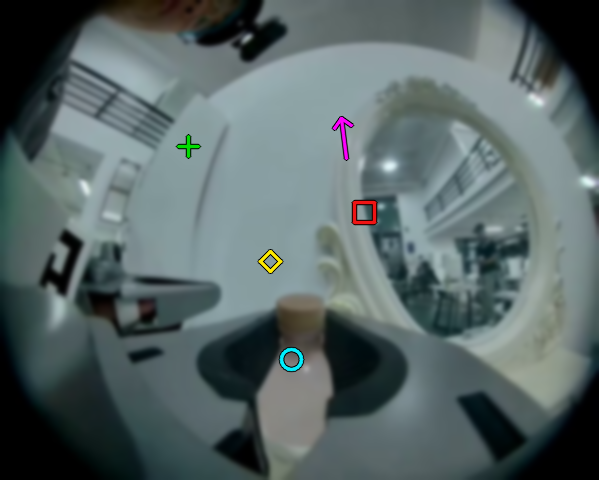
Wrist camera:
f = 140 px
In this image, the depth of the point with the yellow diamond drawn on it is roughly 13 inches.
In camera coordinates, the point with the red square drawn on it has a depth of 9 inches.
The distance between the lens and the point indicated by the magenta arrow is 13 inches.
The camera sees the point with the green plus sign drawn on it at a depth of 18 inches.
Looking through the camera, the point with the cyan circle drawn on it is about 3 inches away.
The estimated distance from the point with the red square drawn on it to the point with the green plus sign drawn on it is 29 inches.
